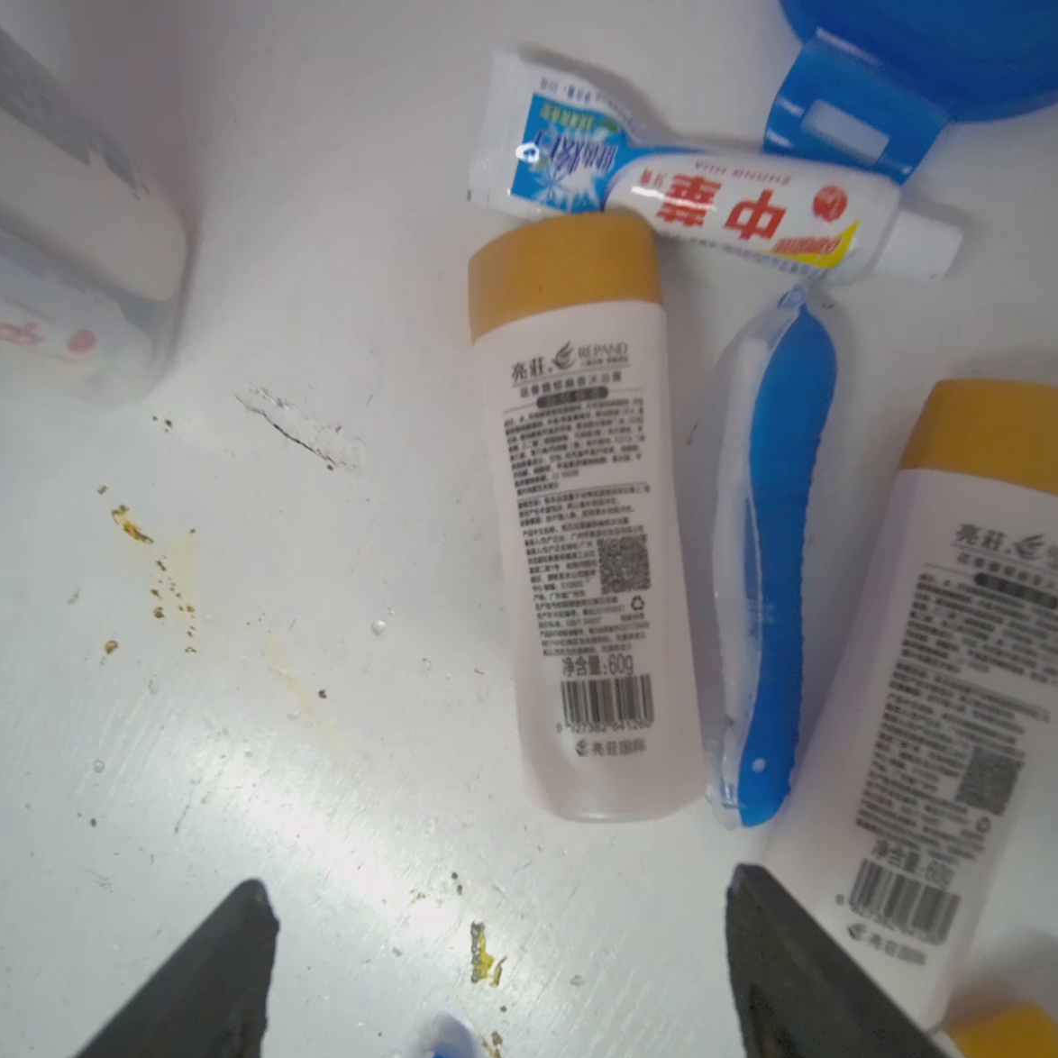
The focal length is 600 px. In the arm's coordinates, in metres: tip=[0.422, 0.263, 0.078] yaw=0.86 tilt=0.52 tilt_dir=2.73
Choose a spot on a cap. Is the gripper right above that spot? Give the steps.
Cap: at (570, 260)
Spot straight below the gripper: (507, 783)
Offset right in the image ≈ 0.016 m
Offset up in the image ≈ 0.113 m
Image right, in the arm's axes = (cos(yaw), sin(yaw)) = (cos(0.86), sin(0.86)) = (0.652, 0.758)
Image up, in the arm's axes = (-sin(yaw), cos(yaw)) = (-0.758, 0.652)
Move = offset right × image right + offset up × image up = 0.016 × (0.652, 0.758) + 0.113 × (-0.758, 0.652) = (-0.075, 0.086) m
Goal = tip + move = (0.422, 0.263) + (-0.075, 0.086) = (0.347, 0.349) m
Distance to move = √((-0.075)² + 0.086²) = 0.114 m
Lined up (within 0.02 m)? 0.114 ≥ 0.02, so no
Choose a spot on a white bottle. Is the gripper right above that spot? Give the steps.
White bottle: at (570, 328)
Spot straight below the gripper: (507, 783)
Offset right in the image ≈ 0.017 m
Offset up in the image ≈ 0.099 m
Image right, in the arm's axes = (cos(yaw), sin(yaw)) = (cos(0.86), sin(0.86)) = (0.652, 0.758)
Image up, in the arm's axes = (-sin(yaw), cos(yaw)) = (-0.758, 0.652)
Move = offset right × image right + offset up × image up = 0.017 × (0.652, 0.758) + 0.099 × (-0.758, 0.652) = (-0.064, 0.077) m
Goal = tip + move = (0.422, 0.263) + (-0.064, 0.077) = (0.358, 0.340) m
Distance to move = √((-0.064)² + 0.077²) = 0.100 m
Lined up (within 0.02 m)? 0.100 ≥ 0.02, so no
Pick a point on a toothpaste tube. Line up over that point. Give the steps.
Toothpaste tube: at (570, 155)
Spot straight below the gripper: (507, 783)
Offset right in the image ≈ 0.016 m
Offset up in the image ≈ 0.141 m
Image right, in the arm's axes = (cos(yaw), sin(yaw)) = (cos(0.86), sin(0.86)) = (0.652, 0.758)
Image up, in the arm's axes = (-sin(yaw), cos(yaw)) = (-0.758, 0.652)
Move = offset right × image right + offset up × image up = 0.016 × (0.652, 0.758) + 0.141 × (-0.758, 0.652) = (-0.096, 0.104) m
Goal = tip + move = (0.422, 0.263) + (-0.096, 0.104) = (0.326, 0.367) m
Distance to move = √((-0.096)² + 0.104²) = 0.142 m
Lined up before moving (within 0.02 m)? 0.142 ≥ 0.02, so no
